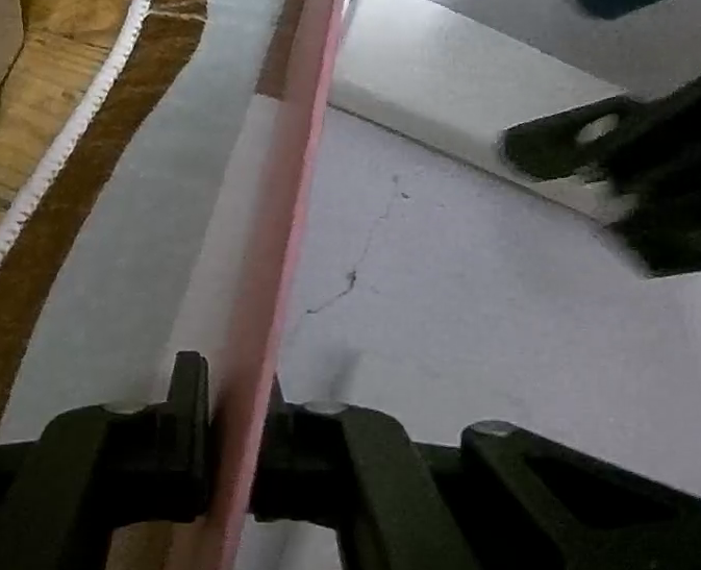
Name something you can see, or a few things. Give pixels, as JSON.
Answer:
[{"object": "pink-rimmed box", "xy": [318, 131]}]

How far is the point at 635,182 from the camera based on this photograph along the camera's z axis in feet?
0.489

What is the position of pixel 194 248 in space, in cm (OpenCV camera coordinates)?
(-4.6, -1.1, 22.3)

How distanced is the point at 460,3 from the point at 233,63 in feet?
0.279

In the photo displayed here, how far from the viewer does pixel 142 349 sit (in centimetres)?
20.8

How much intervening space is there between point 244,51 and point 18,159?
0.085 m

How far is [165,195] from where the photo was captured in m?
0.227

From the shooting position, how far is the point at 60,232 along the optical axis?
0.215 metres

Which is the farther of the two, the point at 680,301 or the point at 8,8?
the point at 680,301

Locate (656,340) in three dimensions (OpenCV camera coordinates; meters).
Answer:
(0.107, 0.021, 0.254)

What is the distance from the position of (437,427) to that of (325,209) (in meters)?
0.075

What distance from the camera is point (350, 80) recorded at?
0.242m

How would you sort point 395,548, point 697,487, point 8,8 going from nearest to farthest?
point 395,548, point 8,8, point 697,487

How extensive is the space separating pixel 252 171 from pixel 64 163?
0.193 ft

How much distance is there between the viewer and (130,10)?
255mm

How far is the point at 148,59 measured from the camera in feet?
0.809

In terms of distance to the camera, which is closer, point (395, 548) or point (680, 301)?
point (395, 548)

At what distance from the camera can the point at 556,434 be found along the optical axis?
229mm
